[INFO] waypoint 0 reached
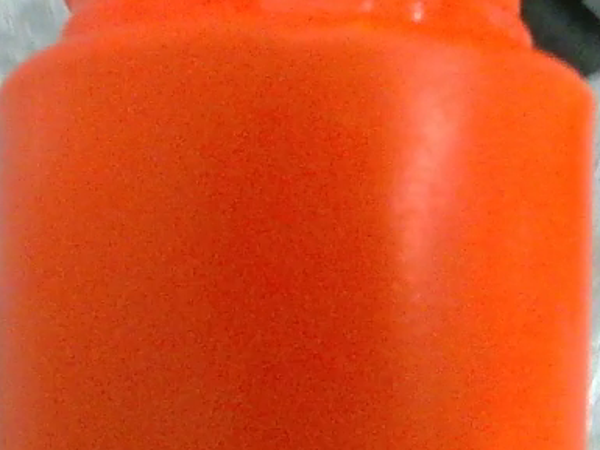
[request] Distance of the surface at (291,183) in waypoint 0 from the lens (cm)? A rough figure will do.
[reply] 5cm
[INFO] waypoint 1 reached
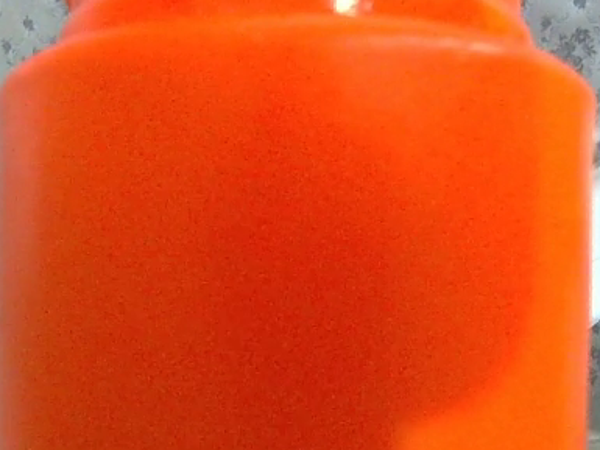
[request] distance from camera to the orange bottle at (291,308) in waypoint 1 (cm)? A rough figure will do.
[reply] 4cm
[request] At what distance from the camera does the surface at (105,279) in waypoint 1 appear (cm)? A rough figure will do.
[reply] 5cm
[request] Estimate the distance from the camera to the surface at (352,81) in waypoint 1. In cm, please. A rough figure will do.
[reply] 5cm
